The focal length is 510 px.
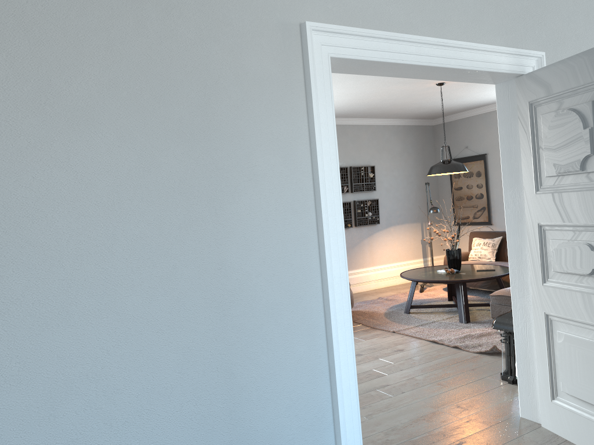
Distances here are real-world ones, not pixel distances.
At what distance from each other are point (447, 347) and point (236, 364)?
10.8 ft

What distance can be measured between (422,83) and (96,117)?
16.2 feet

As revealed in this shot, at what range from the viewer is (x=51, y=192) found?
169 centimetres

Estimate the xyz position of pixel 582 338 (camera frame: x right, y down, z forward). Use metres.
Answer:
(1.49, 0.62, 2.69)

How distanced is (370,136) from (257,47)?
6408 mm

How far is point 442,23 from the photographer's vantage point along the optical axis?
2.63 m

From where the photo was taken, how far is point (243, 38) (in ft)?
6.77

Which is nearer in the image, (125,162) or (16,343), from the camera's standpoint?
(16,343)

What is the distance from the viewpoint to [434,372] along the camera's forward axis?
163 inches

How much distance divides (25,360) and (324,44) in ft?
5.48

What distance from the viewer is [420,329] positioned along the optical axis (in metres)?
5.47

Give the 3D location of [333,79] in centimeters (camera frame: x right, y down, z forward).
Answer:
(38, -148, 543)

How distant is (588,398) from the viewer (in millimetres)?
2677

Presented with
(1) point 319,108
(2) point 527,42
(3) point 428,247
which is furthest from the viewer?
(3) point 428,247

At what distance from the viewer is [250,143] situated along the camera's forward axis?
6.78 feet

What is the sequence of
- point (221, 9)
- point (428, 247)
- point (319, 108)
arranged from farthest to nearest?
point (428, 247), point (319, 108), point (221, 9)

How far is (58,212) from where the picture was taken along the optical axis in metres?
1.70

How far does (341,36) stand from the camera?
2278 mm

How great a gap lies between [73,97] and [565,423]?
116 inches

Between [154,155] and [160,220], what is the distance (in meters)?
0.24

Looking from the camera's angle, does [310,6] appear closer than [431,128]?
Yes

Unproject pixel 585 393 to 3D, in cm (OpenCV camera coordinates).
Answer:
(151, 91, 270)

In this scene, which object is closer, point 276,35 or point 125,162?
point 125,162
